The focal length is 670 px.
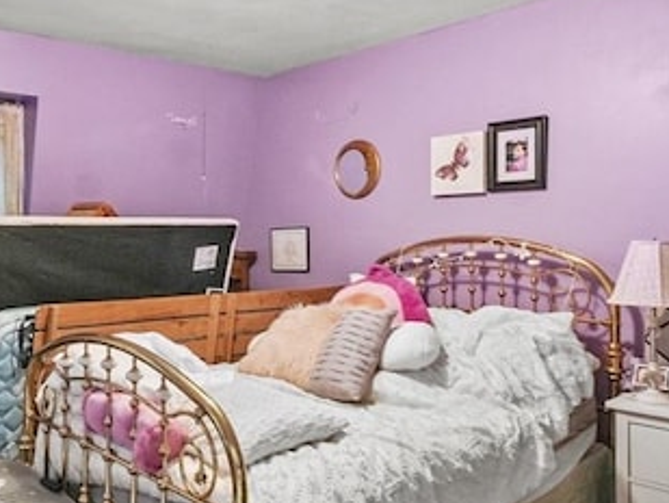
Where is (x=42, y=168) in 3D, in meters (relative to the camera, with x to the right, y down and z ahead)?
(-1.77, -0.50, 3.86)

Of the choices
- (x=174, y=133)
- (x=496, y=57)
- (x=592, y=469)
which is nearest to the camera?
(x=592, y=469)

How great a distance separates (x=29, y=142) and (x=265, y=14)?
163cm

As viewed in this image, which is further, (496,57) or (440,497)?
(496,57)

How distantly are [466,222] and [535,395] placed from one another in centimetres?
125

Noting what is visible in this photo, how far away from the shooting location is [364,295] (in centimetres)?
329

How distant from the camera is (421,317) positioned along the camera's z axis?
328cm

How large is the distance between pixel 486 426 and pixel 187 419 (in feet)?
3.60

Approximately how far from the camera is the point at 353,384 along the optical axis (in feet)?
9.05

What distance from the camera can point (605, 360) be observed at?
337 centimetres

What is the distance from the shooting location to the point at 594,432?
325 cm

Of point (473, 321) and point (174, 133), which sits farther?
point (174, 133)

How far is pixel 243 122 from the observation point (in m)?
4.92

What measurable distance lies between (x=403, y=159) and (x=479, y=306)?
0.98 metres

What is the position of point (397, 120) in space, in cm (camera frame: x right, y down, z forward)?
(36, -79, 414)

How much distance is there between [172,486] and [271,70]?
11.5ft

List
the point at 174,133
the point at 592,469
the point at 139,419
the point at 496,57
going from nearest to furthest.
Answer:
the point at 139,419 → the point at 592,469 → the point at 496,57 → the point at 174,133

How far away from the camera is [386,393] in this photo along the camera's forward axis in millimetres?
2817

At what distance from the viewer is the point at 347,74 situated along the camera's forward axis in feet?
14.5

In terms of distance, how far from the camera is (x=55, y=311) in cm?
266

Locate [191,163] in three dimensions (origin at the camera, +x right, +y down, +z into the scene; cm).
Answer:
(-101, -62, 462)

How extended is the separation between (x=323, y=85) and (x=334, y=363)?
2353mm

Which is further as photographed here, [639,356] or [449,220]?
[449,220]
